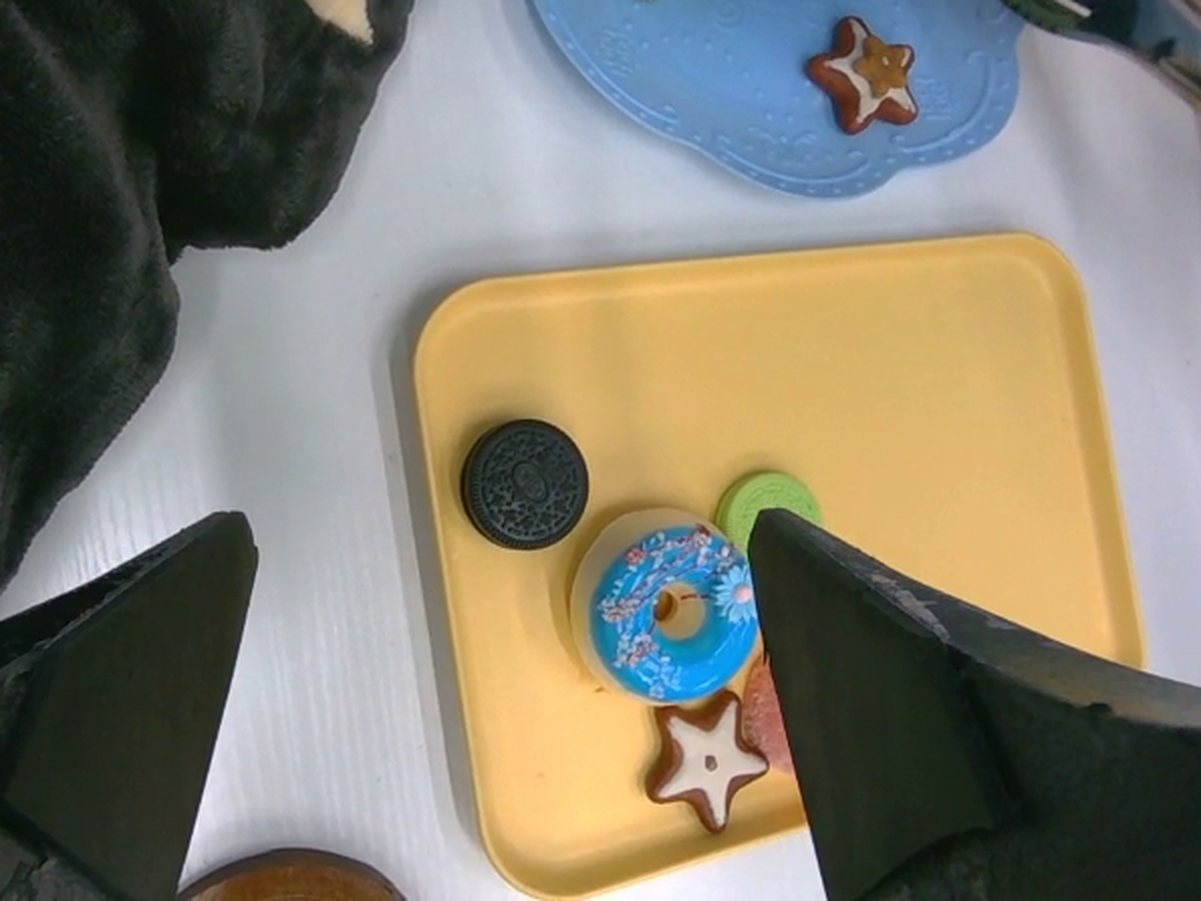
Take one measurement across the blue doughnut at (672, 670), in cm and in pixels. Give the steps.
Actual size ≈ 6.0 cm
Edge pixels: (658, 531), (686, 702)
Size in pixels = √((686 − 658)² + (702 − 531)²) = 173 px
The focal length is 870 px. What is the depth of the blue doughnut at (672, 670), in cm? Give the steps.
Depth = focal length × actual size / size in pixels = 870 × 6.0 / 173 = 30.2 cm
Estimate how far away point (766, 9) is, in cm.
36.4
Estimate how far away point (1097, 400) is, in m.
0.389
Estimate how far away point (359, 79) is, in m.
0.263
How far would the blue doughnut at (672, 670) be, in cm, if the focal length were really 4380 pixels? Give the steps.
Depth = focal length × actual size / size in pixels = 4380 × 6.0 / 173 = 151.9 cm
